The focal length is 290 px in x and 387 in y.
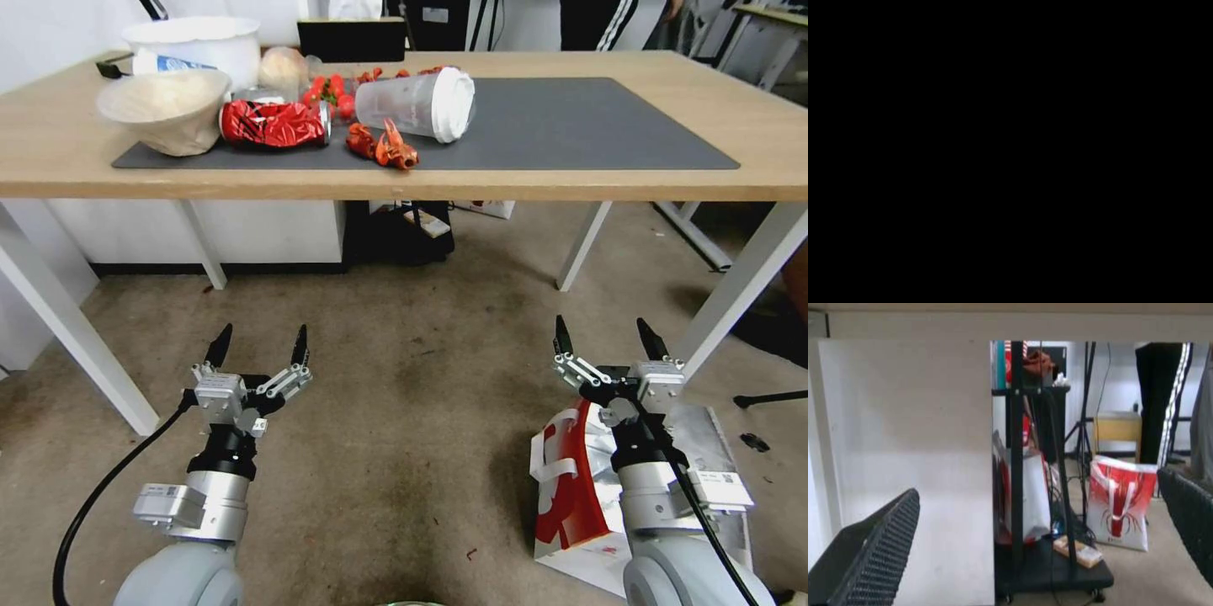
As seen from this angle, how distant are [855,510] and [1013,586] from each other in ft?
1.755

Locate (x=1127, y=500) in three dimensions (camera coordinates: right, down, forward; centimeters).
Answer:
(53.2, 15.8, 132.5)

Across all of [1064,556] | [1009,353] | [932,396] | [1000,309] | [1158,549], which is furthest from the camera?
[1158,549]

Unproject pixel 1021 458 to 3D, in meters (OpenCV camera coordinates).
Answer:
(0.039, 0.013, 1.001)

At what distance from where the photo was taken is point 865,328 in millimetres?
692

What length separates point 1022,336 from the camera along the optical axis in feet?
2.364

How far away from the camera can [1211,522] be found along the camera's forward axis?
8.6cm

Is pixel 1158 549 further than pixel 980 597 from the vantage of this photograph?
Yes

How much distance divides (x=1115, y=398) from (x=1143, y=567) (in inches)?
76.69

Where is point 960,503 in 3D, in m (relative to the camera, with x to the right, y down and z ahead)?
(-0.149, 0.113, 0.885)

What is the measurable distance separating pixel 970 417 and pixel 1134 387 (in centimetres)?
252.1

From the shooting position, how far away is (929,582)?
3.017 feet

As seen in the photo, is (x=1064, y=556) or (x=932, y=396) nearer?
(x=932, y=396)

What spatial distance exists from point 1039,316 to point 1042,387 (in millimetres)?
297

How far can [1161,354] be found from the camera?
5.841 feet

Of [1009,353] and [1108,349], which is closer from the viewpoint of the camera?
[1009,353]

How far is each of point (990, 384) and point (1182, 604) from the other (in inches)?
35.02

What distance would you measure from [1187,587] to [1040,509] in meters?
0.619

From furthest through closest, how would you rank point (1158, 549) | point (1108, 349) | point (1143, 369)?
point (1108, 349) → point (1143, 369) → point (1158, 549)

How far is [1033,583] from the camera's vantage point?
100.3 cm

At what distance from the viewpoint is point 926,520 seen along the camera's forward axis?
88.6 centimetres

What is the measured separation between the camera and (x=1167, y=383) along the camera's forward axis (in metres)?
1.791

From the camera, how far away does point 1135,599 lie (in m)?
1.047
